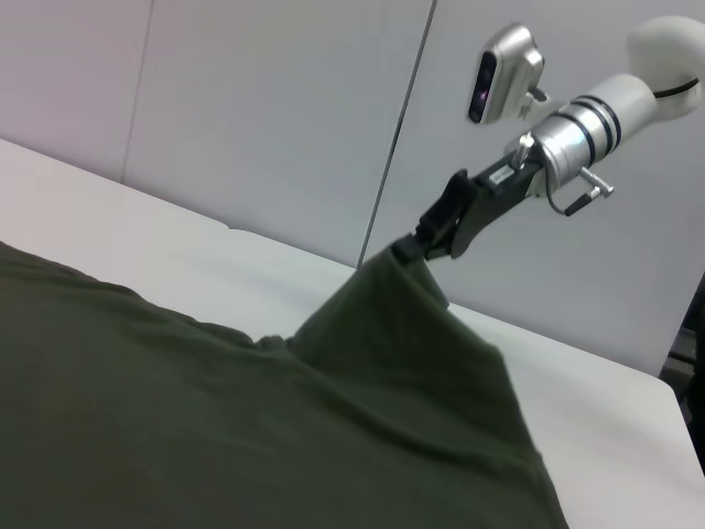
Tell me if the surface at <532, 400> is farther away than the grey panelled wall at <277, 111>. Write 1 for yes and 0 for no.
0
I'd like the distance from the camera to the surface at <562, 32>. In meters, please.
0.753
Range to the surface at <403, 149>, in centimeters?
82.8
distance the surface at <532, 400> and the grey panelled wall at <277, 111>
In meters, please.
0.486
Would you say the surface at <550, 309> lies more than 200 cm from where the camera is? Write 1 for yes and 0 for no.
0
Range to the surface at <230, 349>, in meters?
0.509
